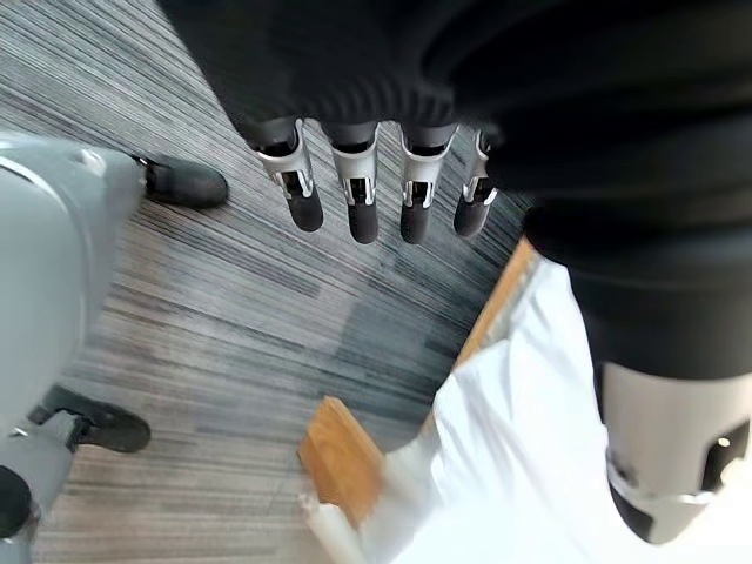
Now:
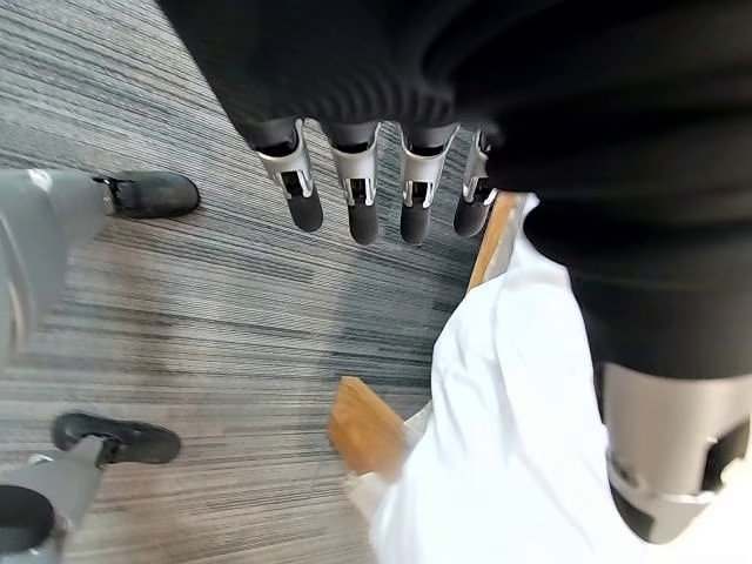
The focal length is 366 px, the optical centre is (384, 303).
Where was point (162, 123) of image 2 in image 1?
[209, 118]
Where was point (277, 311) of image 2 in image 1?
[277, 320]
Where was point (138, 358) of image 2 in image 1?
[128, 340]
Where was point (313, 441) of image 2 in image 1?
[282, 456]
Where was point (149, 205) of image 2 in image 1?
[179, 193]
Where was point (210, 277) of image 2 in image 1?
[220, 274]
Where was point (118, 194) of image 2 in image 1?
[152, 176]
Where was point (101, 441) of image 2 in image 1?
[73, 419]
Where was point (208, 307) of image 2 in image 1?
[211, 302]
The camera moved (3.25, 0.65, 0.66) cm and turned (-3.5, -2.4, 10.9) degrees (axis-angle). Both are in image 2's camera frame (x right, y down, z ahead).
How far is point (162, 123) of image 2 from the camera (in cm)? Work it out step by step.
Match in image 1: (209, 118)
Lens distortion: small
Corrected for the turn = (209, 118) rotated by (3.5, 2.4, -10.9) degrees = (189, 129)
Disparity in x = 189 - 162 = 27 px
Pixels from centre = 189 - 384 = -195 px
Depth = (focal length × move right - pixels from centre × move ahead) / disparity = (366 × 3.25 - (-195) × 0.66) / 27 = (1189.5 - (-128.7)) / 27 = 1318.2 / 27 = 48.8 cm
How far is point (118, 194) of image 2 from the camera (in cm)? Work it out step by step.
Match in image 1: (152, 176)
Lens distortion: small
Corrected for the turn = (152, 176) rotated by (3.5, 2.4, -10.9) degrees = (147, 199)
Disparity in x = 147 - 118 = 29 px
Pixels from centre = 147 - 384 = -237 px
Depth = (focal length × move right - pixels from centre × move ahead) / disparity = (366 × 3.25 - (-237) × 0.66) / 29 = (1189.5 - (-156.42)) / 29 = 1345.92 / 29 = 46.4 cm
